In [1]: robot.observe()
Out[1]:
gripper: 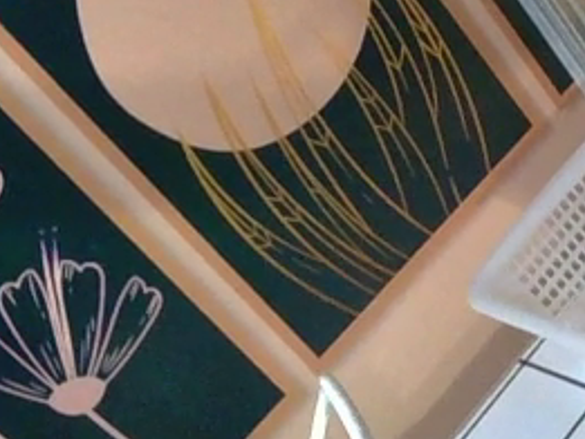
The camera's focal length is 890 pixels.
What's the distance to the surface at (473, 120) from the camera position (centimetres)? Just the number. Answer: 83.0
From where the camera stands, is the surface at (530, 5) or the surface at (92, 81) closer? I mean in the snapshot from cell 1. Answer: surface at (92, 81)
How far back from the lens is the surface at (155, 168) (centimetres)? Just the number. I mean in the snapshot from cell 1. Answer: 72.7
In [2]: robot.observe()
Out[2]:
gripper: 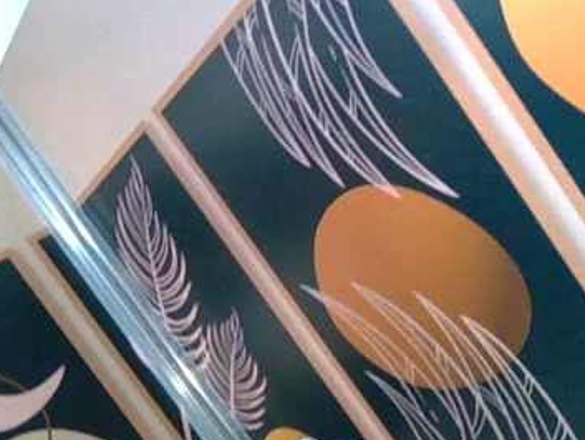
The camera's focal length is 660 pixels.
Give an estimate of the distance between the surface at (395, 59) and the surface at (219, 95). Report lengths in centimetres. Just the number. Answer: 20.7
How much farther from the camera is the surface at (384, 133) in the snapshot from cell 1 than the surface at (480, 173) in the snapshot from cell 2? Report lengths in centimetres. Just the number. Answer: 26.4
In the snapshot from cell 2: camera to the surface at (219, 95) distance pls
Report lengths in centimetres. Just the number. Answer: 67.1
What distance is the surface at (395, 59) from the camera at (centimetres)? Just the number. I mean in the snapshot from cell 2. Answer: 53.7
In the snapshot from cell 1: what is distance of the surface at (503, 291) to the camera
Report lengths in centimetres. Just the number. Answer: 71.4
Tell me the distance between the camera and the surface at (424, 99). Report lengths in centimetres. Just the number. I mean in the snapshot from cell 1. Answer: 80.9
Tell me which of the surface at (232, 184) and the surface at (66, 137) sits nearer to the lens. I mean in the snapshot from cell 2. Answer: surface at (232, 184)
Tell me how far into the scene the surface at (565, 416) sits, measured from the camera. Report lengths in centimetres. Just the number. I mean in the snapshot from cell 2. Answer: 58.6
